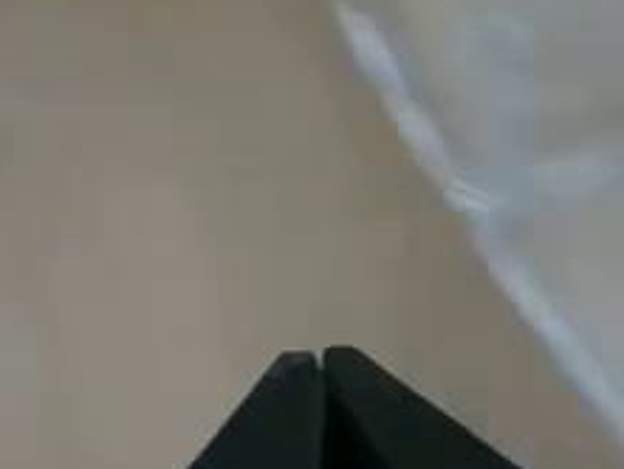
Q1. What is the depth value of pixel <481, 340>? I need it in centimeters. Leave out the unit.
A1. 13.7

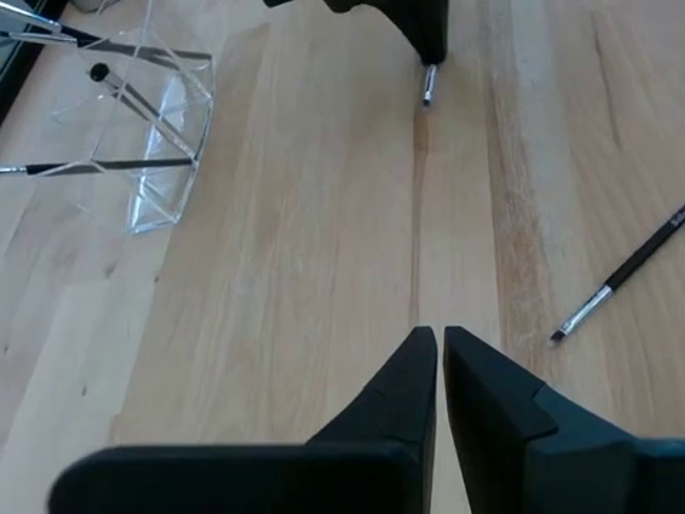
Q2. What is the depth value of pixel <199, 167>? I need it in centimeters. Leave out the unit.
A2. 37.5

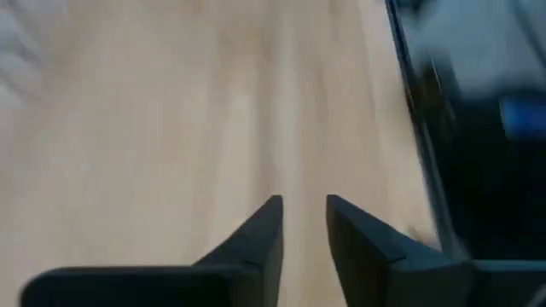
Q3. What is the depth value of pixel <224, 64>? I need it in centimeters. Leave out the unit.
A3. 33.0

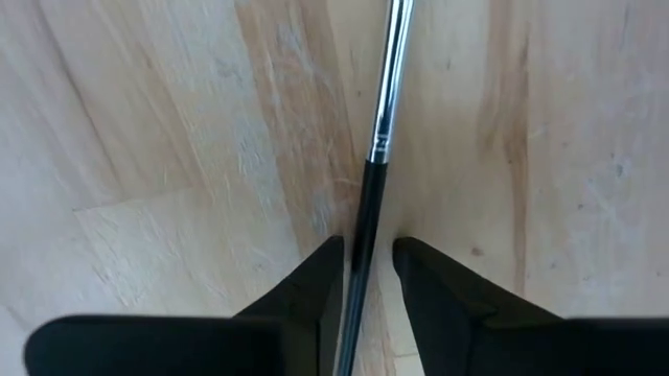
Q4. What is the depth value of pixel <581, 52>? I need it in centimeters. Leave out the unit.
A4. 8.5

